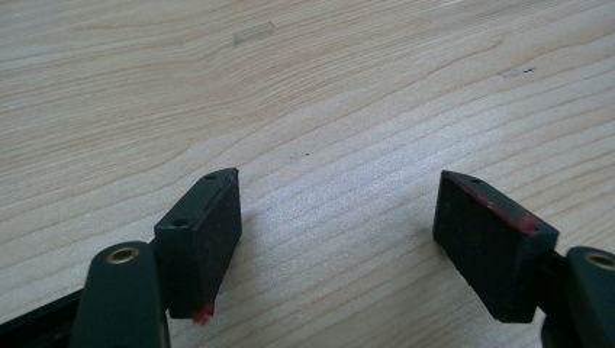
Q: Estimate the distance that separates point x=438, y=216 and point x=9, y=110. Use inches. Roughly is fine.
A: Approx. 7 inches
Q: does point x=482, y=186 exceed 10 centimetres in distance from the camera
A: No
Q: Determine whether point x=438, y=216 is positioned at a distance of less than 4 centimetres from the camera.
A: No
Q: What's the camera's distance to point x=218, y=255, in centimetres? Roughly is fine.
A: Approx. 7 centimetres
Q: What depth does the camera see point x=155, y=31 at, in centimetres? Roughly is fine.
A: Approx. 16 centimetres
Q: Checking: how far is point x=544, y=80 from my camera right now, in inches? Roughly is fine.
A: Approx. 6 inches
